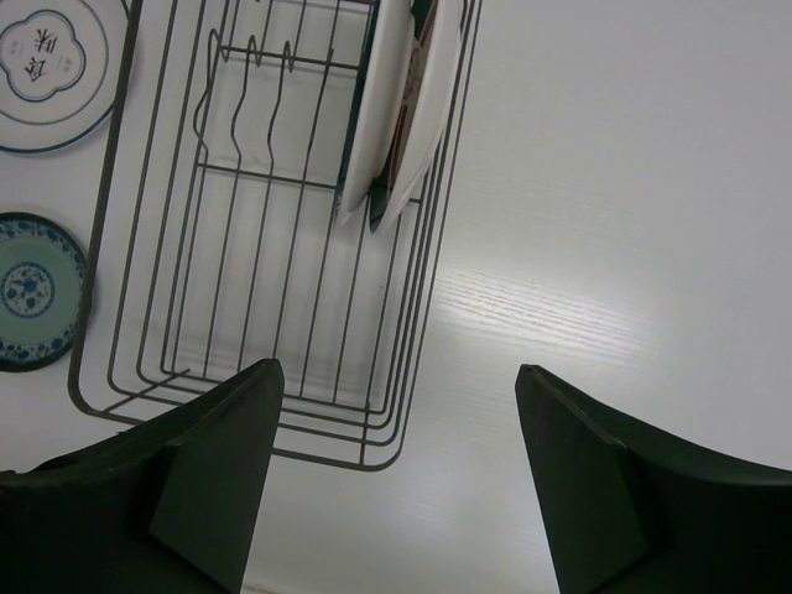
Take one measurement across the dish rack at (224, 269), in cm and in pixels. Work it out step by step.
Actual size ≈ 32.9 cm
Edges: (100, 181), (441, 239)
Size in the image = √((441 - 100)² + (239 - 181)²) = 346 px
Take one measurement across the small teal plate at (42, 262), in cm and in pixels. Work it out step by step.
Actual size ≈ 14.1 cm
Edges: (42, 218), (42, 366)
Size in the image = 366 - 218 = 148 px
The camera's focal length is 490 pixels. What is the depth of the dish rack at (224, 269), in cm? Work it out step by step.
Depth = focal length · actual size / size in the image = 490 · 32.9 / 346 = 46.6 cm
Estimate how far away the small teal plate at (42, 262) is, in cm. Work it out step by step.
Depth = focal length · actual size / size in the image = 490 · 14.1 / 148 = 46.7 cm
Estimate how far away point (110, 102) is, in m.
0.46
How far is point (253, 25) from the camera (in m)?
0.46
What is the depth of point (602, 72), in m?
0.45
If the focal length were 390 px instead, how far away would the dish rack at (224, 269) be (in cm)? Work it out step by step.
Depth = focal length · actual size / size in the image = 390 · 32.9 / 346 = 37.1 cm
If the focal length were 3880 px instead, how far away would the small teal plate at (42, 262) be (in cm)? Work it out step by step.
Depth = focal length · actual size / size in the image = 3880 · 14.1 / 148 = 369.6 cm
